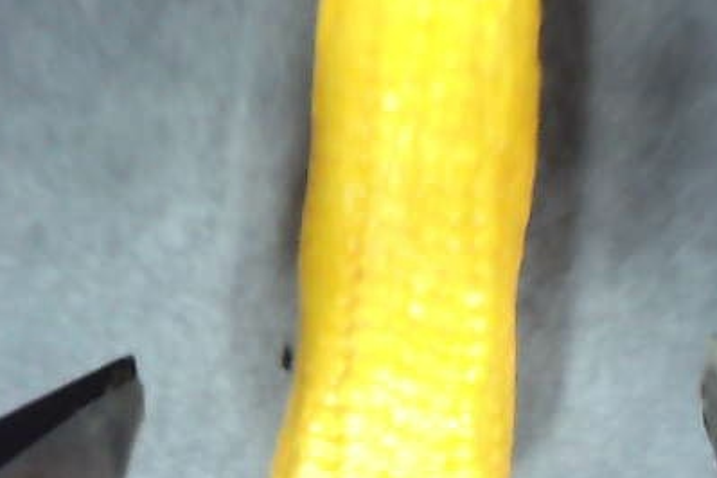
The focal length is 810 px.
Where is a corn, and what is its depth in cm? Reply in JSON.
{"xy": [408, 245], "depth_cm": 12.8}
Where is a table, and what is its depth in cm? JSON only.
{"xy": [22, 155], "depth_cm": 16.8}
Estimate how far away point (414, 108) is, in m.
0.127
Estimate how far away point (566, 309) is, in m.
0.163
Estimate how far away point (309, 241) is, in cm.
13.6
